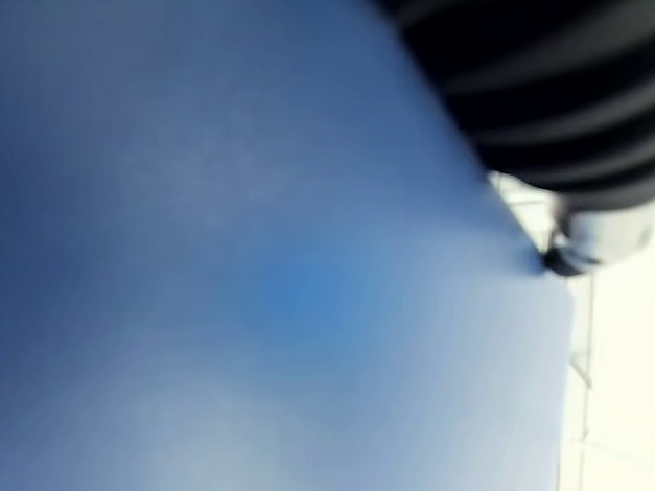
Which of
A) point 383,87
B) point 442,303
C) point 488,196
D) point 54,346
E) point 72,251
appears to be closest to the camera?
point 54,346

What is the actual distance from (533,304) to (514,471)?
0.333 feet

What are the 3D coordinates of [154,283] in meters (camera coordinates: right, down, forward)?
(-0.034, 0.007, 0.062)

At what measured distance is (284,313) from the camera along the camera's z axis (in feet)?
0.255

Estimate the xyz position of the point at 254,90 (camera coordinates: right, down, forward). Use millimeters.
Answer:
(-16, -33, 69)

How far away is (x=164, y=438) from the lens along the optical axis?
2.40 inches

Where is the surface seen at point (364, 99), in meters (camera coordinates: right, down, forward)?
(0.012, -0.046, 0.102)

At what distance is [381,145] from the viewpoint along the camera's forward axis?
0.336 feet

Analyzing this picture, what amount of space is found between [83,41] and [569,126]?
14.3 cm

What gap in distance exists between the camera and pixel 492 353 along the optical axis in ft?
0.546

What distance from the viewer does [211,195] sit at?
6.5 cm

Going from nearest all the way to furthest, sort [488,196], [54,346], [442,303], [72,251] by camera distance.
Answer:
1. [54,346]
2. [72,251]
3. [442,303]
4. [488,196]

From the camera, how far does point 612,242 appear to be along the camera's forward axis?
194mm

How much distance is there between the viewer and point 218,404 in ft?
0.224

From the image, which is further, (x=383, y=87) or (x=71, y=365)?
(x=383, y=87)

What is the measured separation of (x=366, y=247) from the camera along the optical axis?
0.316 ft

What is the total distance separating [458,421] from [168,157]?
0.155 meters

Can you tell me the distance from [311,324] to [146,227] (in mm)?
45

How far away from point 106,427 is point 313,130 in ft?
0.244

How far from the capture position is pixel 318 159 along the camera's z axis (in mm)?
81

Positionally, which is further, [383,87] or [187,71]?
[383,87]

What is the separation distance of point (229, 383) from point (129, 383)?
28 millimetres

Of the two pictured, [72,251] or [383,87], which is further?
[383,87]
